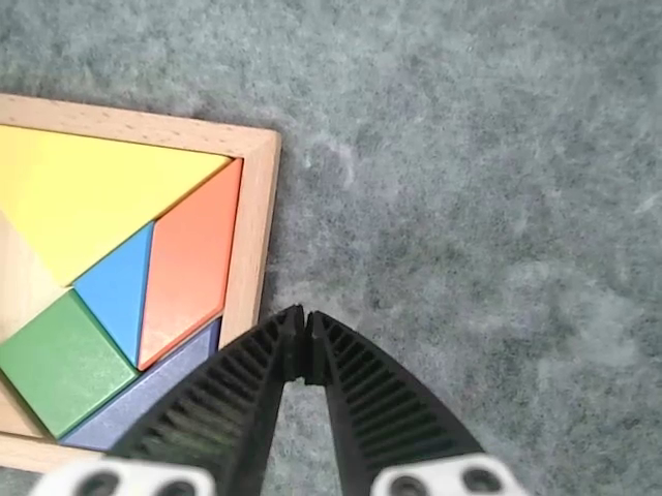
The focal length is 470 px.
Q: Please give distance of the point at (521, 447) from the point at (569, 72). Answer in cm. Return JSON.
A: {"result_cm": 12.4}
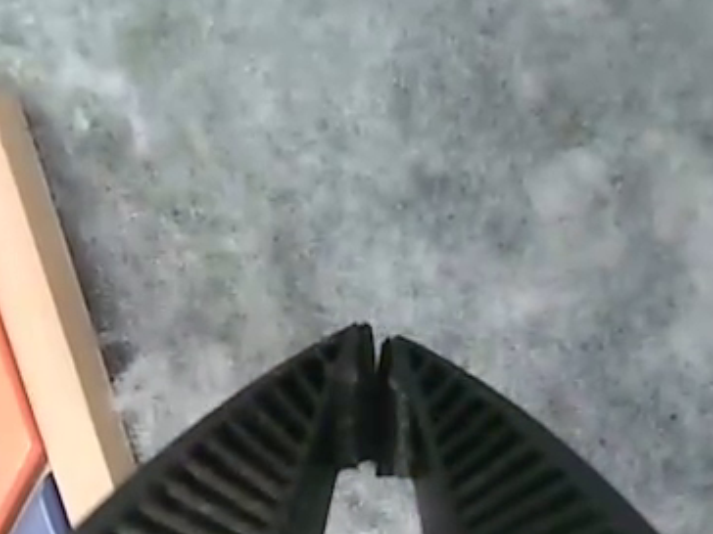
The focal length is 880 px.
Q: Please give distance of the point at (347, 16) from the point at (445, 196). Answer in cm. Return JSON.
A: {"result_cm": 3.2}
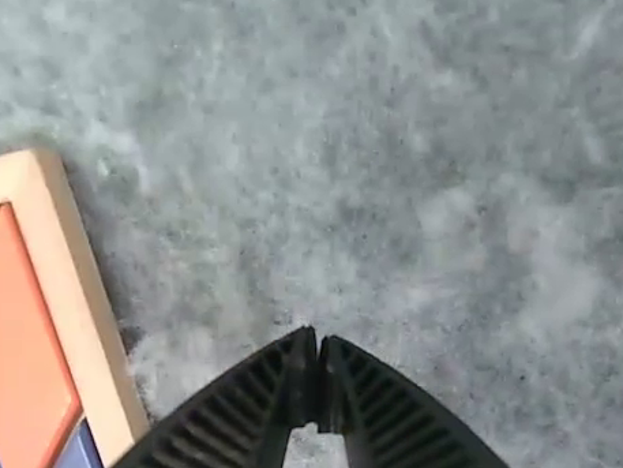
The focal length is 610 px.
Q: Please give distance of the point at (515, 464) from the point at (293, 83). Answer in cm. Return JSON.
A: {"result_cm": 10.3}
